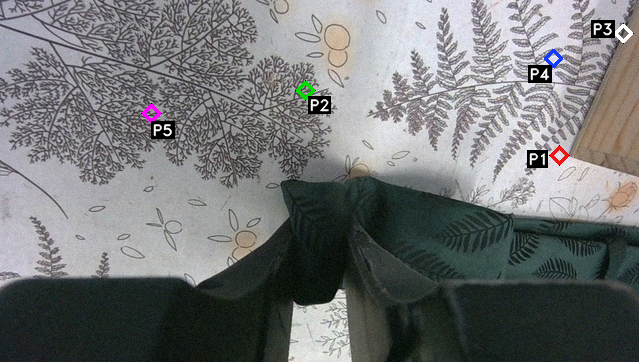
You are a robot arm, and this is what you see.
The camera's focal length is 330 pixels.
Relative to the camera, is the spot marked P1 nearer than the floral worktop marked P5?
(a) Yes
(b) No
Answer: (b) No
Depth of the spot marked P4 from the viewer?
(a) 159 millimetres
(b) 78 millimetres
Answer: (a) 159 millimetres
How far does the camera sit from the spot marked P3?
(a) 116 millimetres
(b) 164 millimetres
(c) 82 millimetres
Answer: (b) 164 millimetres
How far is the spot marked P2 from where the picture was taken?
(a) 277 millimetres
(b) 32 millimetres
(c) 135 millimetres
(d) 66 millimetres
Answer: (c) 135 millimetres
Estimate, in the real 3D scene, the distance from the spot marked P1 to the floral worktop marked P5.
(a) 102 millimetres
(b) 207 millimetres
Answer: (b) 207 millimetres
